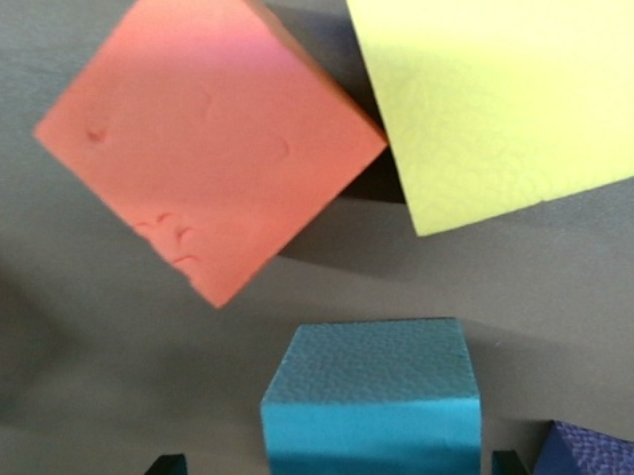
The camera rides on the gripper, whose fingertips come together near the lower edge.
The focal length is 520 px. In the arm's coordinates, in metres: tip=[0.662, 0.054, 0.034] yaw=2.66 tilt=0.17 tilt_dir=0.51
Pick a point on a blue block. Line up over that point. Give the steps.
Blue block: pixel (375, 462)
Spot straight below the gripper: (341, 459)
Error right in the picture ≈ 0.012 m
Error up in the picture ≈ 0.014 m
Picture right, in the arm's axes = (cos(yaw), sin(yaw)) = (cos(2.66), sin(2.66)) = (-0.886, 0.463)
Picture up, in the arm's axes = (-sin(yaw), cos(yaw)) = (-0.463, -0.886)
Move = error right × picture right + error up × picture up = 0.012 × (-0.886, 0.463) + 0.014 × (-0.463, -0.886) = (-0.017, -0.007) m
Target = tip + move = (0.662, 0.054) + (-0.017, -0.007) = (0.645, 0.047) m
Distance to move = √((-0.017)² + (-0.007)²) = 0.018 m
Already lined up (within 0.02 m)? 0.018 < 0.02, so yes
